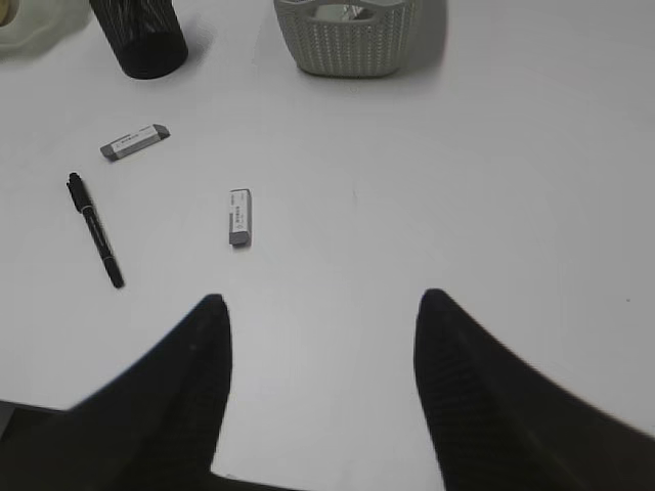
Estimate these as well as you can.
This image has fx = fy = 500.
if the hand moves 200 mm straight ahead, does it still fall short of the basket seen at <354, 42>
Yes.
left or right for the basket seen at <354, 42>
Right.
